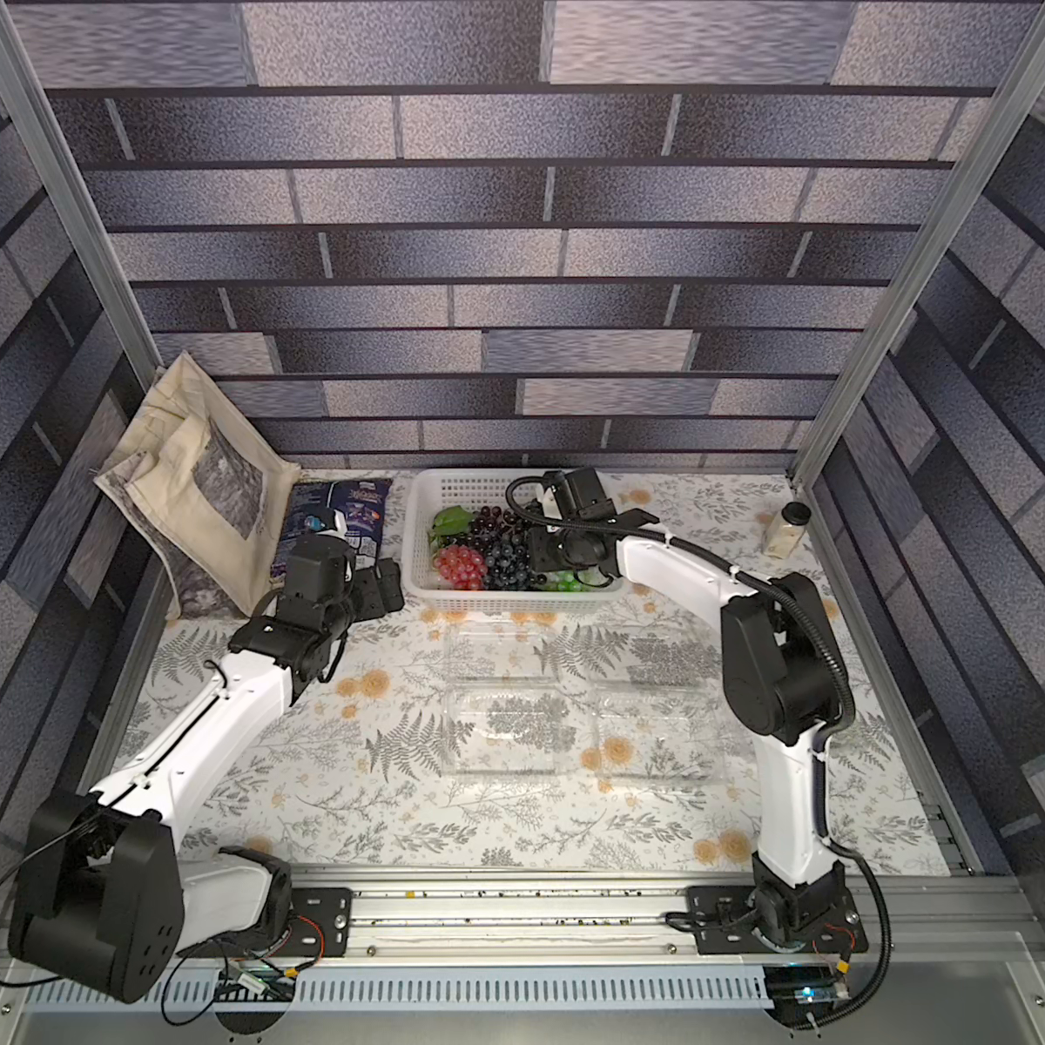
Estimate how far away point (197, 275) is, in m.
0.96
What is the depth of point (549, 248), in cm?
94.6
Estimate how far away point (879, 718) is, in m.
0.92
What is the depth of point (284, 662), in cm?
58.1
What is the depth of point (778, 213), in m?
0.91
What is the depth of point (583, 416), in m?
1.18
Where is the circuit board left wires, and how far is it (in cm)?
(238, 978), 72.1 cm
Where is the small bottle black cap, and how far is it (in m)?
(789, 525), 1.043 m
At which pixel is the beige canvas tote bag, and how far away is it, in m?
(205, 494), 0.960 m
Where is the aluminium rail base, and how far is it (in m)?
(549, 958), 0.738 m
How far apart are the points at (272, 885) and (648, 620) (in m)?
0.66
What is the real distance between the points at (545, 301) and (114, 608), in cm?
84.1
